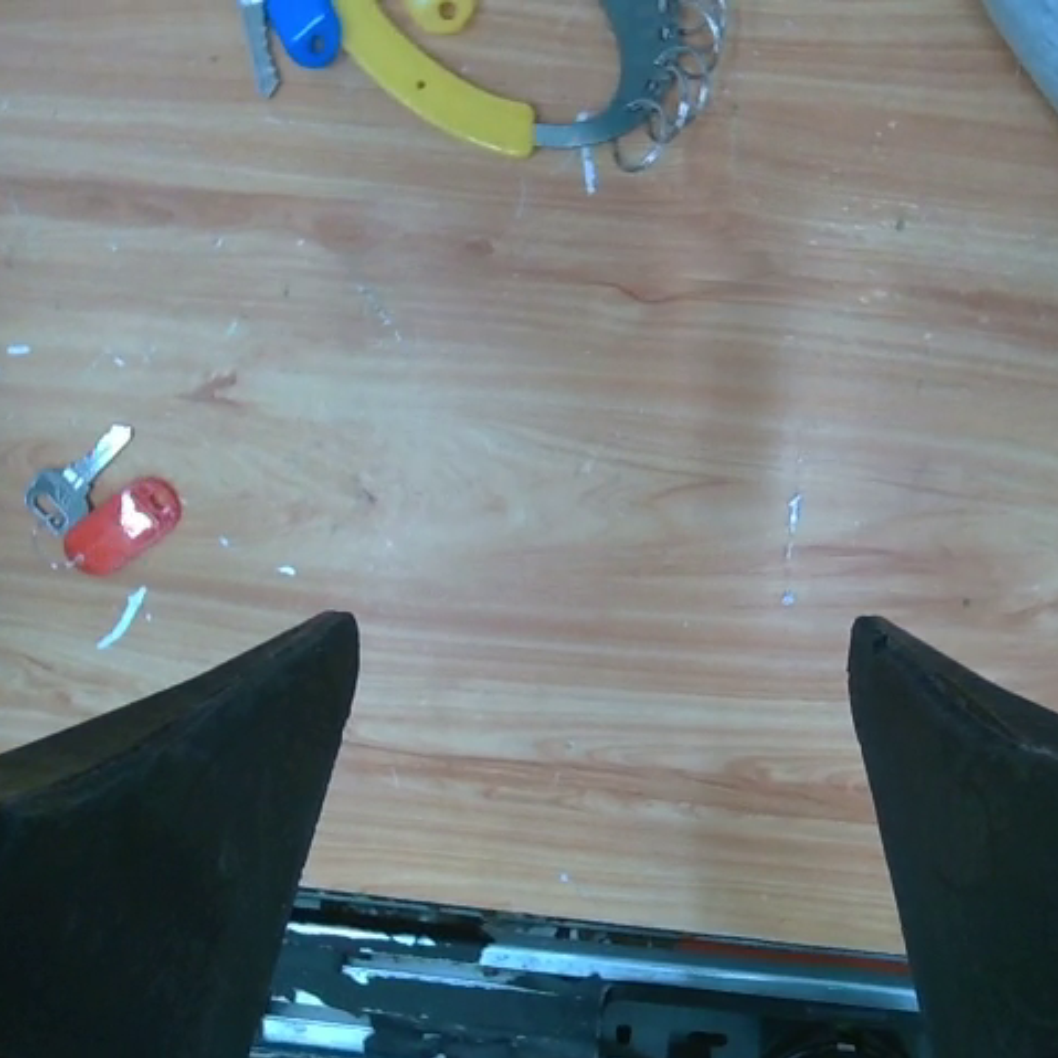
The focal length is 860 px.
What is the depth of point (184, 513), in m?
0.322
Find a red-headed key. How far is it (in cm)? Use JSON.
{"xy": [140, 513], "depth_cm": 32.1}
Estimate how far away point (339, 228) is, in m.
0.297
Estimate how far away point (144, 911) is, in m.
0.085
